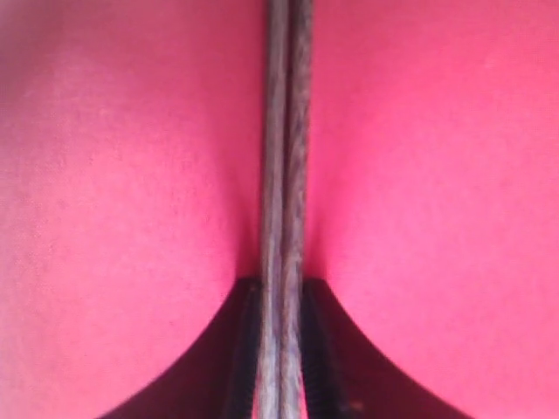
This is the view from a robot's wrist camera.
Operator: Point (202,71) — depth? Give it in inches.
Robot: 4.0 inches
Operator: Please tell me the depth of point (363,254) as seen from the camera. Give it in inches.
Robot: 4.5 inches
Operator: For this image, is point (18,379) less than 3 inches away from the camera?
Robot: No
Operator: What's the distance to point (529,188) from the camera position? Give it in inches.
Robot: 4.4 inches
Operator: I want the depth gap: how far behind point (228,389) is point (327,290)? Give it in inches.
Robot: 1.6 inches
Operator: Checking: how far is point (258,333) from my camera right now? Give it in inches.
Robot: 4.2 inches
